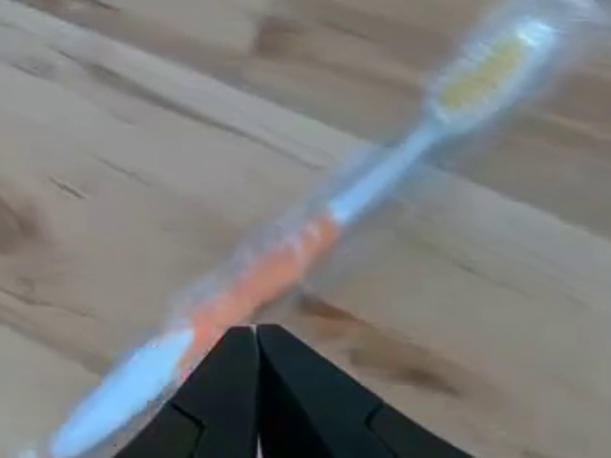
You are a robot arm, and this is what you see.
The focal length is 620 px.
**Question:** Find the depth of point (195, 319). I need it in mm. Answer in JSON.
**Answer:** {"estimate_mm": 167}

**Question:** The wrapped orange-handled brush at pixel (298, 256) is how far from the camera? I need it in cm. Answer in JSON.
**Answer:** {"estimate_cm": 16.2}

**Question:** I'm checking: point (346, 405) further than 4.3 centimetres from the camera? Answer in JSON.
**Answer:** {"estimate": true}

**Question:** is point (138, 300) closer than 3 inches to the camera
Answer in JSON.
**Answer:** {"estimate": false}

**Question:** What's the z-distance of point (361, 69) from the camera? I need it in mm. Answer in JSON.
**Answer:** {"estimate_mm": 157}

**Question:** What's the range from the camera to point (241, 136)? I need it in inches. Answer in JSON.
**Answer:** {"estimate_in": 6.4}

